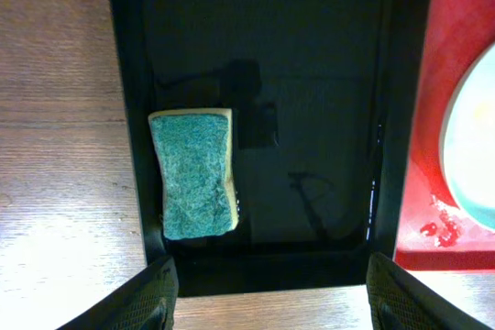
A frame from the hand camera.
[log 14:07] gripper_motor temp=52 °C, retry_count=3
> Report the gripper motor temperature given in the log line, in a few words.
52 °C
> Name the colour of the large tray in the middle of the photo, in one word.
Black
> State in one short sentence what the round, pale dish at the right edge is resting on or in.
The dish is in the red tray.
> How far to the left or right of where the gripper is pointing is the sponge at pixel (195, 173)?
left: 0.053 m
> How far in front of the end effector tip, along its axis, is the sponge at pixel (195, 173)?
0.111 m
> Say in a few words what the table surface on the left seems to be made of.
Wood, or a wood-look surface
